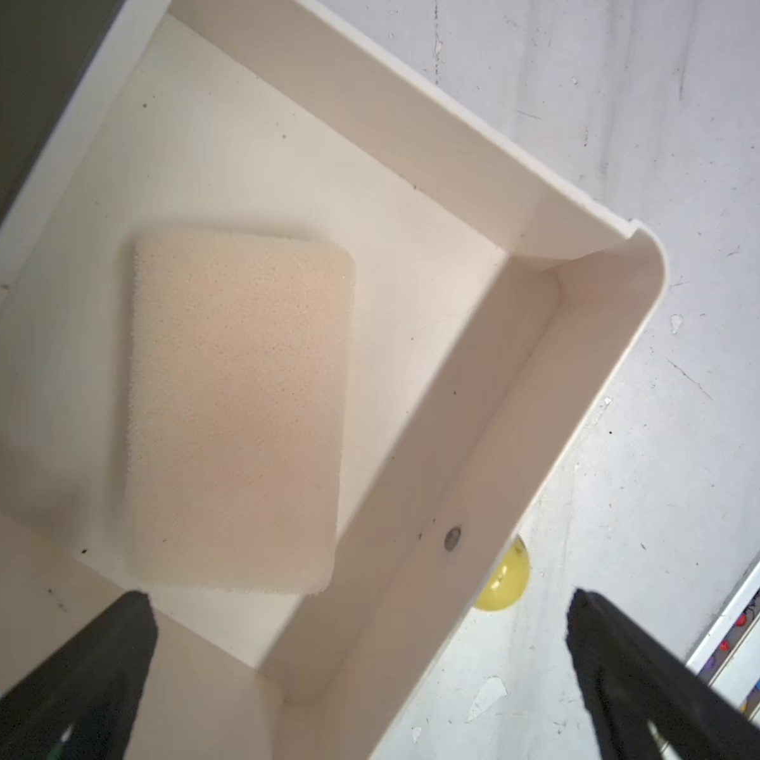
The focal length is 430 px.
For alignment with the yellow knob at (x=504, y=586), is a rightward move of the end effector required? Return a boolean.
True
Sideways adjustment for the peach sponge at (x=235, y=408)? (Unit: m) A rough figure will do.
0.04 meters left to line up with the peach sponge at (x=235, y=408).
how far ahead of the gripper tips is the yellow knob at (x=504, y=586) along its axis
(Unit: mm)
About 34 millimeters, forward only.
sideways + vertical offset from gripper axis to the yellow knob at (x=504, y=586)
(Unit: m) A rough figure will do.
To center the yellow knob at (x=504, y=586) on the tool axis, the gripper moves 0.05 meters right and 0.03 meters down.
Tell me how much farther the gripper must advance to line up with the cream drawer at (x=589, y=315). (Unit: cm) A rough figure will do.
Close to 7 centimeters.
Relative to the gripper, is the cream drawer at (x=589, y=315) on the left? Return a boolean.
False
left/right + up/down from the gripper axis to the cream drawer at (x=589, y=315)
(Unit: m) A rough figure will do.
Aligning the claw with the cream drawer at (x=589, y=315) in the end effector's frame takes 0.07 meters right and 0.04 meters up.
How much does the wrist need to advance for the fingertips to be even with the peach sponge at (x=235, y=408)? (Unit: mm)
Still 59 millimeters.
